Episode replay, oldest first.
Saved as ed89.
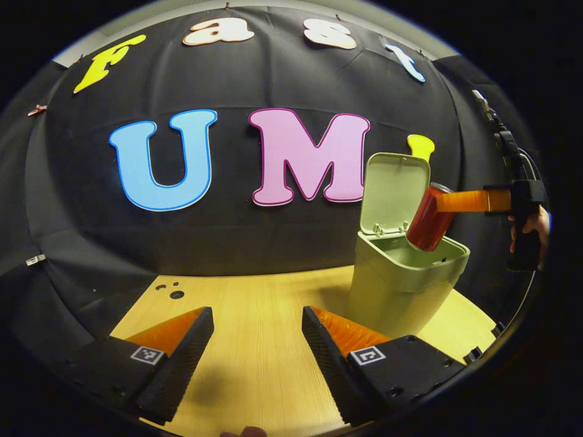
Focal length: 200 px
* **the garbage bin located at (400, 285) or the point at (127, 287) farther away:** the point at (127, 287)
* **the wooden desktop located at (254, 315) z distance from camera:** 0.469 meters
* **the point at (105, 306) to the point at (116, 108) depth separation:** 0.120 meters
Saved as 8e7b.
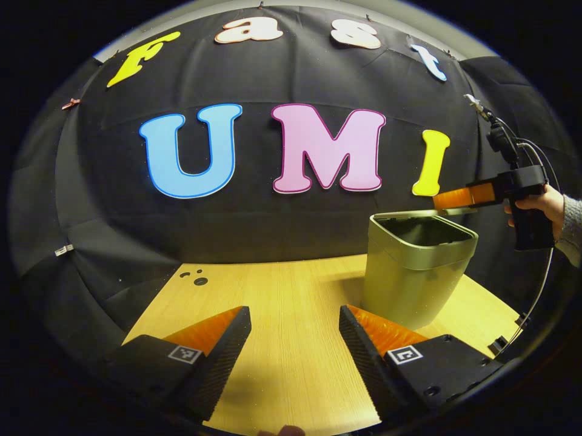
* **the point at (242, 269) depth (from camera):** 0.678 meters
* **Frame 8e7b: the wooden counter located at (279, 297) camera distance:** 0.524 meters
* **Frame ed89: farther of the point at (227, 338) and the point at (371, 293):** the point at (227, 338)
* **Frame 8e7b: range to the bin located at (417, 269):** 0.254 meters
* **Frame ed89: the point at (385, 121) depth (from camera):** 0.503 meters
